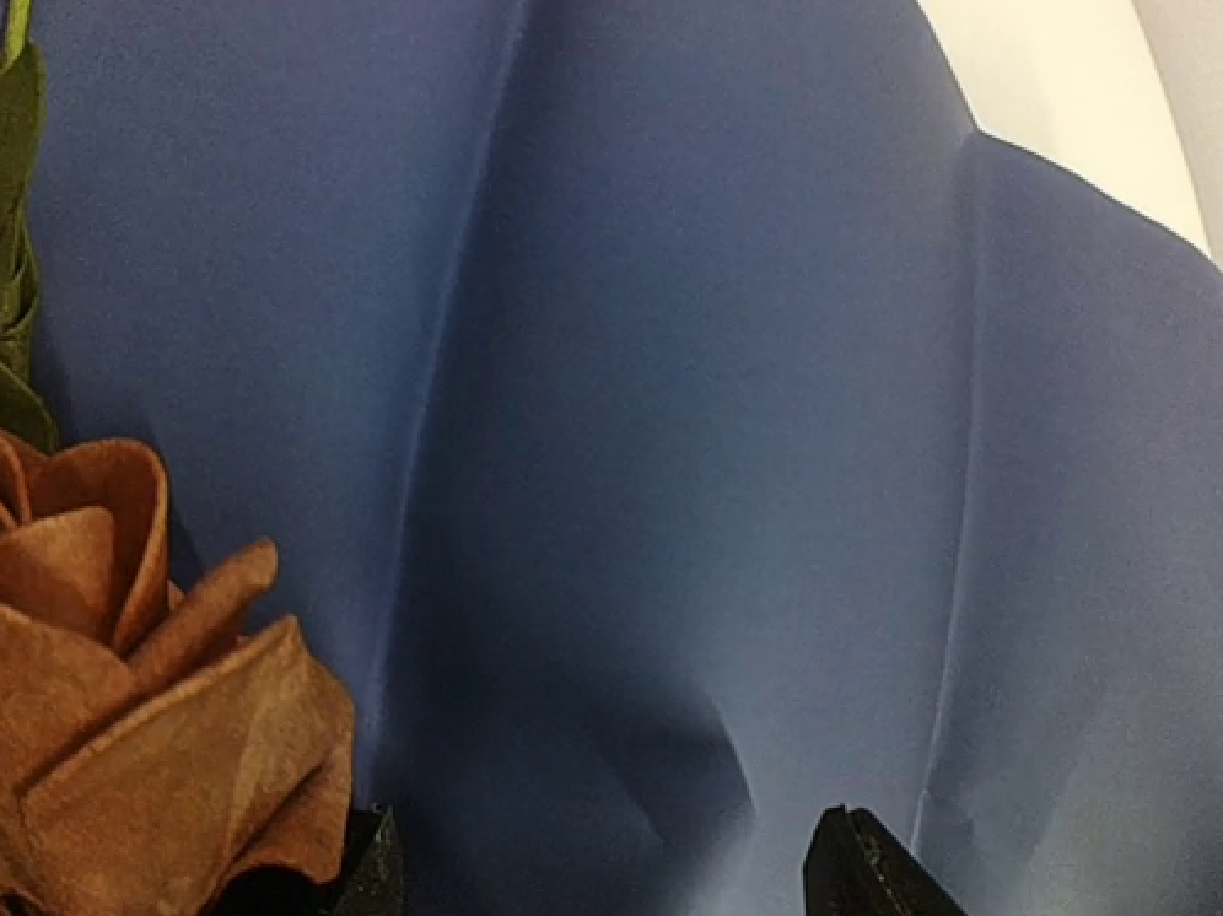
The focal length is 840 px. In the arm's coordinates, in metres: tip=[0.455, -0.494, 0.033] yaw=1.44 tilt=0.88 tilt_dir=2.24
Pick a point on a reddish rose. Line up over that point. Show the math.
Reddish rose: at (84, 713)
Going straight down, the gripper lands at: (551, 820)
Gap right in the picture: about -0.059 m
Gap up in the picture: about 0.021 m
Picture right, in the arm's axes = (cos(yaw), sin(yaw)) = (cos(1.44), sin(1.44)) = (0.130, 0.991)
Picture up, in the arm's axes = (-sin(yaw), cos(yaw)) = (-0.991, 0.130)
Move = gap right * picture right + gap up * picture up = -0.059 * (0.130, 0.991) + 0.021 * (-0.991, 0.130) = (-0.028, -0.056) m
Target = tip + move = (0.455, -0.494) + (-0.028, -0.056) = (0.427, -0.550) m
Distance to move = sqrt((-0.028)^2 + (-0.056)^2) = 0.063 m
Lined up already (within 0.02 m)? 0.063 >= 0.02, so no
